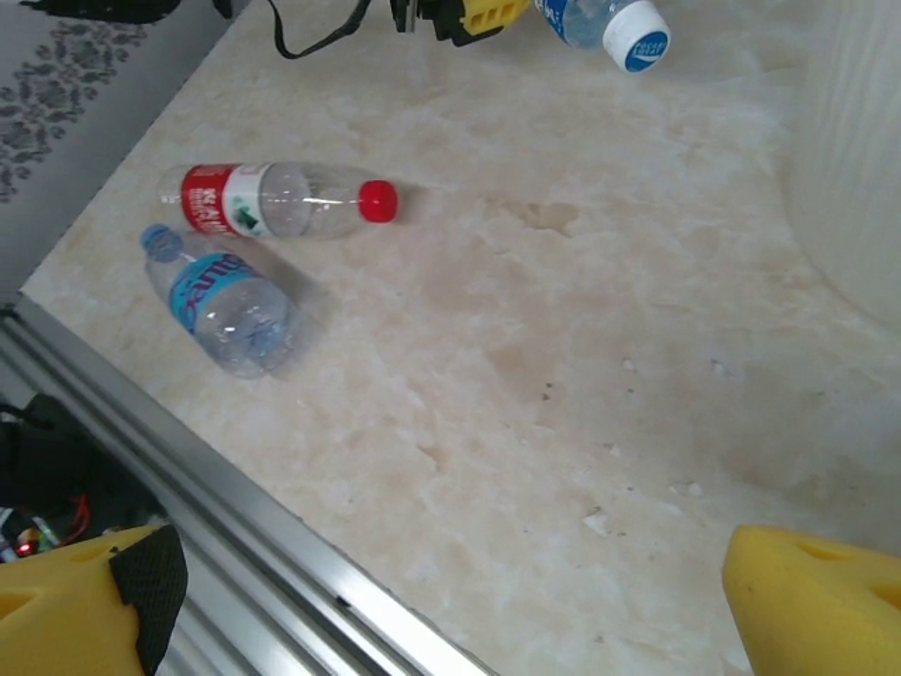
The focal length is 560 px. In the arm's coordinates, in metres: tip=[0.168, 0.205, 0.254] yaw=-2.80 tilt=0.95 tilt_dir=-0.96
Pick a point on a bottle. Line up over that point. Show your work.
Bottle: pixel (279, 197)
Spot straight below the gripper: (606, 591)
Offset right in the picture ~ -0.212 m
Offset up in the picture ~ 0.287 m
Picture right, in the arm's axes = (cos(yaw), sin(yaw)) = (cos(-2.80), sin(-2.80)) = (-0.942, -0.335)
Picture up, in the arm's axes = (-sin(yaw), cos(yaw)) = (0.335, -0.942)
Move = offset right * picture right + offset up * picture up = -0.212 * (-0.942, -0.335) + 0.287 * (0.335, -0.942) = (0.296, -0.199) m
New position = tip + move = (0.168, 0.205) + (0.296, -0.199) = (0.464, 0.006) m
Distance to move = sqrt(0.296**2 + (-0.199)**2) = 0.357 m
Lined up already (within 0.02 m)? 0.357 >= 0.02, so no
